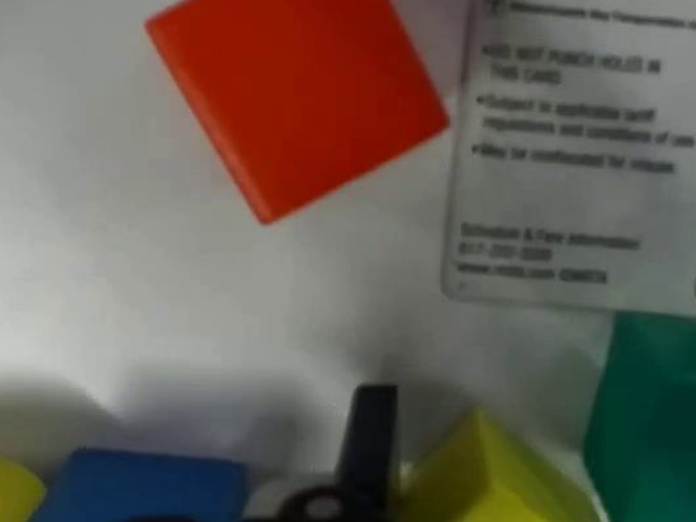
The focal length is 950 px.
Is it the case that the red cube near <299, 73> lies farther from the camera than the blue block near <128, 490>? no
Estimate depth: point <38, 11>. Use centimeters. Its depth is about 14.8 centimeters.
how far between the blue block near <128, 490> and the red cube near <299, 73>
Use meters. Looks like 0.076 meters.
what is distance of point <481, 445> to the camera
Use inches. Roughly 6.0 inches.
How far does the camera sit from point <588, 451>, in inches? That's 6.3 inches.
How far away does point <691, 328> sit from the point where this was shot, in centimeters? Point <691, 328> sits about 15.4 centimeters away.
